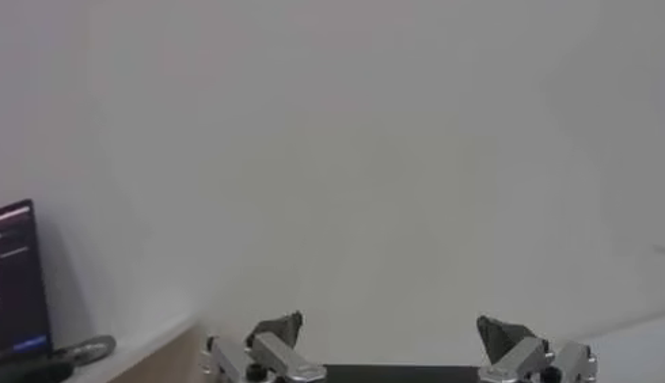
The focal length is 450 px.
Please tell me the depth of the point at [303, 283] as seen from the camera. (in cm)
69.0 cm from the camera.

Please tell me the depth of the point at [567, 254] as seen from the camera. (in cm)
60.2 cm from the camera.

Please tell me the depth of the point at [173, 22] as seen from the camera. (in cm)
71.8 cm from the camera.

Please tell me the depth of the point at [371, 132] as seen from the camera. (in cm)
65.6 cm from the camera.

Please tell me the depth of the point at [505, 18] as seen from the camera. (in cm)
60.8 cm from the camera.

